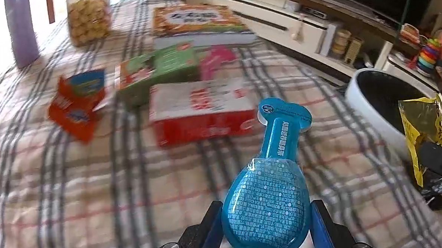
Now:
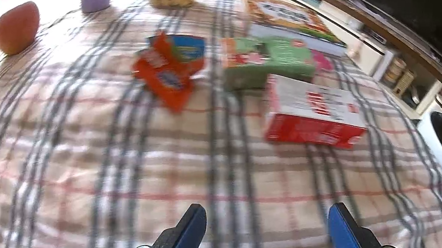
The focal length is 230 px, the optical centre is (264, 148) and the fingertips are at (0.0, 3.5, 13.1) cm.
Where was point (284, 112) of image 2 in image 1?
[161, 117]
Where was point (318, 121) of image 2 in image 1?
[197, 117]
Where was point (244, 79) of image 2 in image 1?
[137, 96]
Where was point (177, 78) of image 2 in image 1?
[83, 112]
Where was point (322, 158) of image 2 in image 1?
[215, 150]
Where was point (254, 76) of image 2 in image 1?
[144, 91]
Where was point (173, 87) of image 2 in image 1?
[82, 121]
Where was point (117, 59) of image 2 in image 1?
[44, 107]
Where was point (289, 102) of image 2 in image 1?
[168, 107]
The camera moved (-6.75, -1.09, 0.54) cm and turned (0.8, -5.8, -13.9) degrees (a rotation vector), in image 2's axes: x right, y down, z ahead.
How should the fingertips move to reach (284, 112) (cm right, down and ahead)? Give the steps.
Same point in image 1: (161, 117)
Lens distortion: too large to triangulate
Depth ≈ 15.9 cm
Right of the camera = (x − centre x) × depth / focal length = (284 − 264) × 15.9 / 230 = 1.4 cm
Down from the camera = (y − centre y) × depth / focal length = (112 − 148) × 15.9 / 230 = -2.5 cm
From the fingertips = (right, down, depth) − fingertips = (1.4, -2.5, 15.9) − (0.0, 3.5, 13.1) = (1.4, -6.0, 2.8) cm
Between the fingers? no
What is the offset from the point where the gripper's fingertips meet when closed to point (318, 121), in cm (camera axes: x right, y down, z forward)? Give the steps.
Same point in image 1: (197, 117)
Lens distortion: small
With the camera's turn undone = (197, 117) rotated by (-0.8, 5.8, 13.9) degrees = (230, 109)
Disparity in x = 230 − 318 = -88 px
Pixels from centre = 230 − 264 = -34 px
Depth = (focal length × move right − pixels from centre × move ahead) / disparity = (230 × (-6.75) − (-34) × 0.54) / (-88) = (-1552.5 − (-18.36)) / (-88) = -1534.14 / (-88) = 17.4 cm
Right of the camera = (x − centre x) × depth / focal length = (318 − 264) × 17.4 / 230 = 4.1 cm
Down from the camera = (y − centre y) × depth / focal length = (121 − 148) × 17.4 / 230 = -2.0 cm
From the fingertips = (right, down, depth) − fingertips = (4.1, -2.0, 17.4) − (0.0, 3.5, 13.1) = (4.1, -5.5, 4.3) cm
Between the fingers? no
